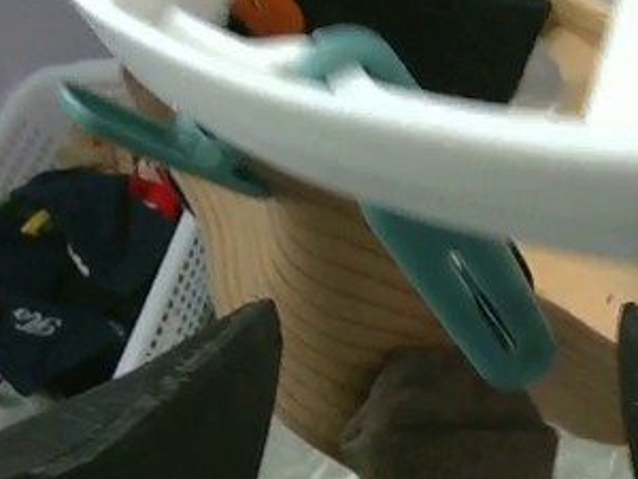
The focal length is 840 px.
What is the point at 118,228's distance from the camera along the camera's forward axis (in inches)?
27.81

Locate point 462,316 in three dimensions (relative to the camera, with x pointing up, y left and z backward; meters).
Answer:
(-0.012, -0.023, -0.131)

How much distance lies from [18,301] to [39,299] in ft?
0.047

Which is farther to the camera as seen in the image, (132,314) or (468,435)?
(132,314)

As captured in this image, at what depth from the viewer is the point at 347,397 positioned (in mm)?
222

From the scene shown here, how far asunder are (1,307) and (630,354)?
0.584 metres

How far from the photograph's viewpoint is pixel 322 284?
199 mm

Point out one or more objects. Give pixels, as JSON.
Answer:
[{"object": "teal clothespin", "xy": [458, 277]}]

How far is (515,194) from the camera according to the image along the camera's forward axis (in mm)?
79

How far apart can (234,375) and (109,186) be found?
1.996 feet

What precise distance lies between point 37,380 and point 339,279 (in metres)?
0.498

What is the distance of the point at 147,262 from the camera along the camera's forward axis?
2.302 ft

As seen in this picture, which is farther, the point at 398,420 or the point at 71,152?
the point at 71,152

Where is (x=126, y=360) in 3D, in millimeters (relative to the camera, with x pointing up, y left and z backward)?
(-81, 126, -595)

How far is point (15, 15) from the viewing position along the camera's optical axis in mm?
816

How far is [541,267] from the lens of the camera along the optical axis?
23.45 inches

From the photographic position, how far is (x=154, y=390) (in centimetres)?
10.5

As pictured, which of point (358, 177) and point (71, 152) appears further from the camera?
point (71, 152)
